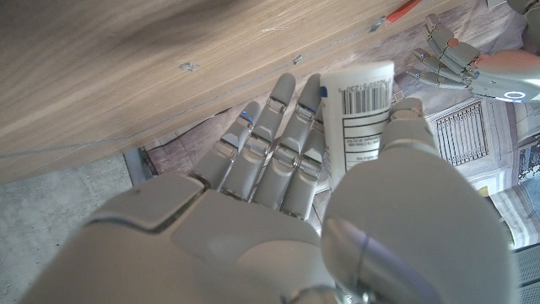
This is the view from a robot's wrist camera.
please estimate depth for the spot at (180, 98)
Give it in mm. Approximately 315 mm.
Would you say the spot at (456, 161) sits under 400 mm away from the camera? no
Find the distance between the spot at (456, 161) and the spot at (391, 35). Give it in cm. 47.3 cm
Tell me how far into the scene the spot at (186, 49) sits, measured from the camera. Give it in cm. The depth is 17.3 cm.
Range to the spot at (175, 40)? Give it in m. It's roughly 0.153 m from the lens.
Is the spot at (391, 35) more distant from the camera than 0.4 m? yes
